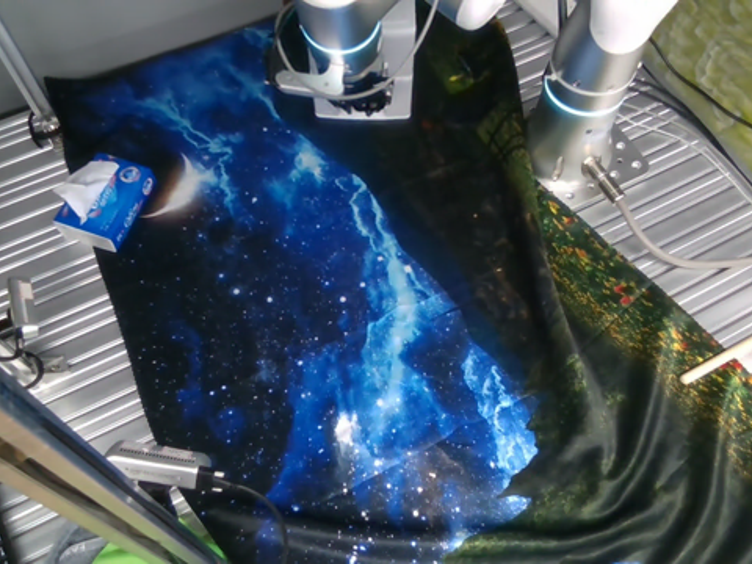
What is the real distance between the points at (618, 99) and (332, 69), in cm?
43.2
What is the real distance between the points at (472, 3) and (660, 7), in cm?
27.2
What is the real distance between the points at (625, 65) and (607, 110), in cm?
9.1
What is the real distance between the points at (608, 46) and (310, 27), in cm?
40.2
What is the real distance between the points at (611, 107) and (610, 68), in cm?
9.4
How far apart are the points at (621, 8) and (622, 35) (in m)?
0.05
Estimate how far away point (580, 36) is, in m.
0.97
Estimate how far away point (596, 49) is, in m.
0.97
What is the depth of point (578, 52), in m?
0.99
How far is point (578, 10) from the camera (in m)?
0.96
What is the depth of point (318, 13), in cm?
78.6
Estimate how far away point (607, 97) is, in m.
1.05
